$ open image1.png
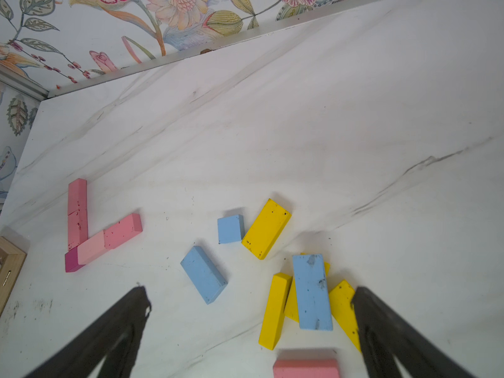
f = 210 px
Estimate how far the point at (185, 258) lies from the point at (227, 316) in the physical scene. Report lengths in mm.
82

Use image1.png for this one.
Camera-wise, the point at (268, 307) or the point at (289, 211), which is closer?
point at (268, 307)

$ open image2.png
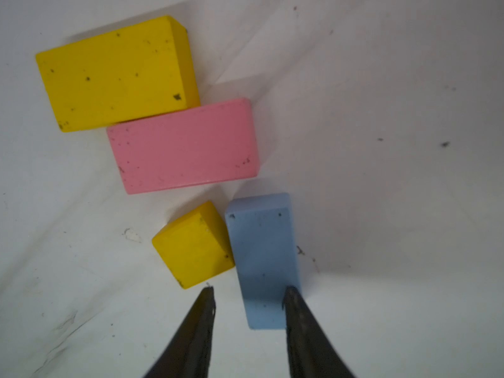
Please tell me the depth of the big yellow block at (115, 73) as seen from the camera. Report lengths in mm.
80

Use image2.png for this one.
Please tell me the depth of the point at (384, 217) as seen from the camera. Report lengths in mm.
99

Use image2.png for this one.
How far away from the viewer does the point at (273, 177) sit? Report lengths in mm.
100

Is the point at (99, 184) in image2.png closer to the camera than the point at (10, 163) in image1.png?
Yes.

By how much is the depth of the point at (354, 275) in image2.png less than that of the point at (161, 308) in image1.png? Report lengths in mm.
174

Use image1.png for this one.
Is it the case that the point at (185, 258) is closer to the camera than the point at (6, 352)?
Yes.

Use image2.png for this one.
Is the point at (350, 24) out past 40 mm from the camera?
Yes.

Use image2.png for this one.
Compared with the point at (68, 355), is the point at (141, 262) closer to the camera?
Yes.

